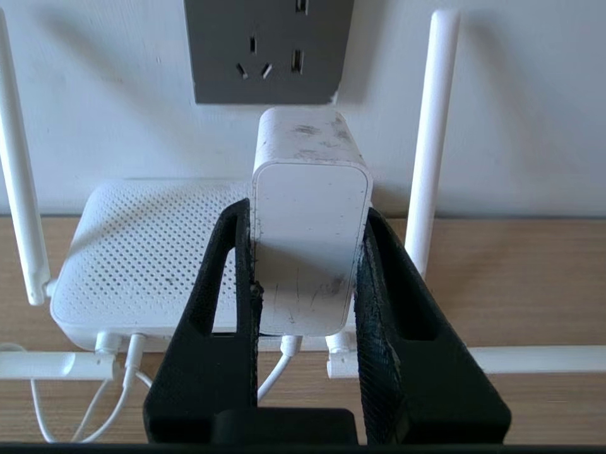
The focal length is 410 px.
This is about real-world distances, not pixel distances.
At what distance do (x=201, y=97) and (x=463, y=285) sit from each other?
230 mm

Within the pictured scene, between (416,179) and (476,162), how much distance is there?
9.4 cm

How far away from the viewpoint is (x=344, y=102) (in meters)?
0.26

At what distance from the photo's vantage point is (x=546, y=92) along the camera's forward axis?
27.2 centimetres

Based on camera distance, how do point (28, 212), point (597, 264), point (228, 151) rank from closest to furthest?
point (28, 212), point (228, 151), point (597, 264)

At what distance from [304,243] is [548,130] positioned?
25.5 cm

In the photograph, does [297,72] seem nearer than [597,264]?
Yes

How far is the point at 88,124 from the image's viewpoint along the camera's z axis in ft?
0.80

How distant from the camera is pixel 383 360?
0.271ft

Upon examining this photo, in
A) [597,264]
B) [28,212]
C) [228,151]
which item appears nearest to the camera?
[28,212]

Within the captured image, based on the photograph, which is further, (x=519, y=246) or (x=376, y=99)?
(x=519, y=246)

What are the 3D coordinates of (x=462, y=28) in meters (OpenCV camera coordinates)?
(0.088, -0.110, 0.236)

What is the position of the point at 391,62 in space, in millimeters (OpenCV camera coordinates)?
(50, -95, 243)

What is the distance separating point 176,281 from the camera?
23.8 centimetres

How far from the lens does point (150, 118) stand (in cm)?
24.7

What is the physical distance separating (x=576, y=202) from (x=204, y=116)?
296 millimetres

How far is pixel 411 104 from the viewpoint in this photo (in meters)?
0.27

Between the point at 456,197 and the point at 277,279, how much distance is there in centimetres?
24.5

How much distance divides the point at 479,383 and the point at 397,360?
1.4cm

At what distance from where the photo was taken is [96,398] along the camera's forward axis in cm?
22.9

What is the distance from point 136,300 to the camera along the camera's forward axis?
23.0cm

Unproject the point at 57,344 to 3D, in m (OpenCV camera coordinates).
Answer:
(-0.157, 0.075, 0.246)

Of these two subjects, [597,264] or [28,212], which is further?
[597,264]
